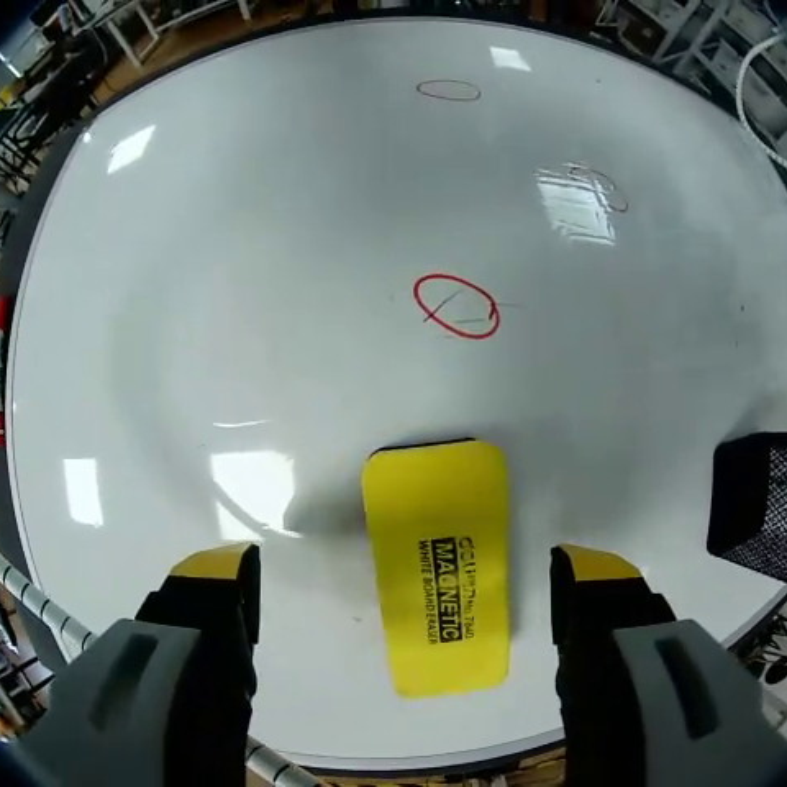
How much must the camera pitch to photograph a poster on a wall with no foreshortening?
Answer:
84°.
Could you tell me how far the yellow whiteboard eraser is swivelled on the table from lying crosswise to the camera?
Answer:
85°.
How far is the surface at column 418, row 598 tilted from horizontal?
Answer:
2°.
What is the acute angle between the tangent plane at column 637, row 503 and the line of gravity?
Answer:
90°.
